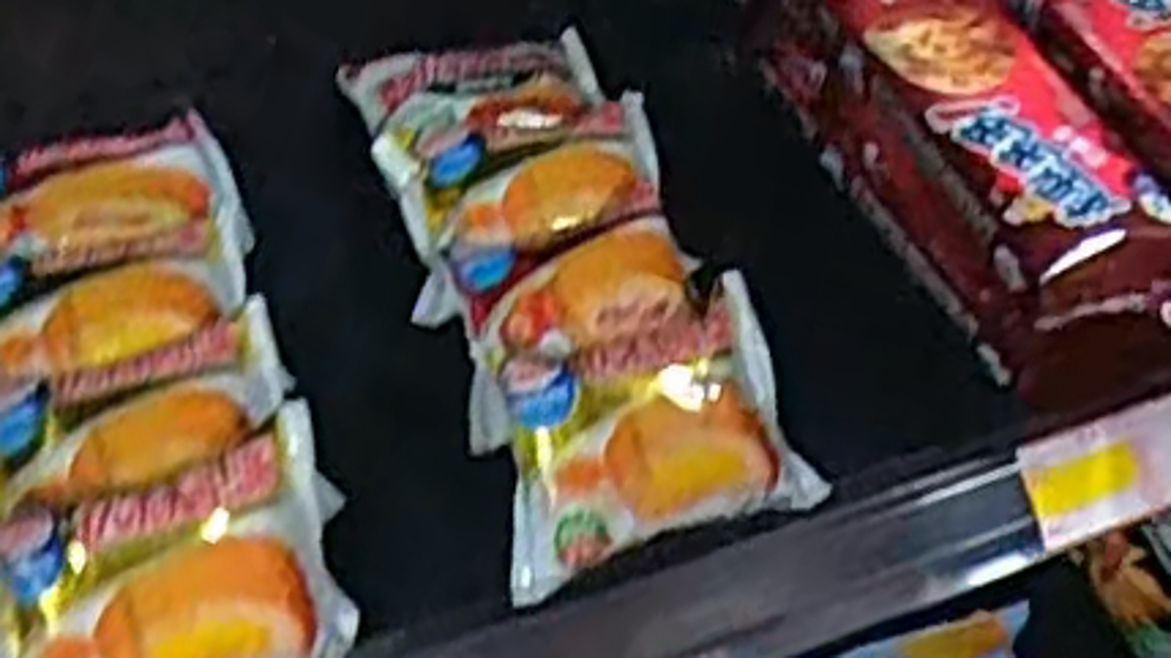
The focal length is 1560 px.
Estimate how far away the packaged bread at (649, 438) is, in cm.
50.8
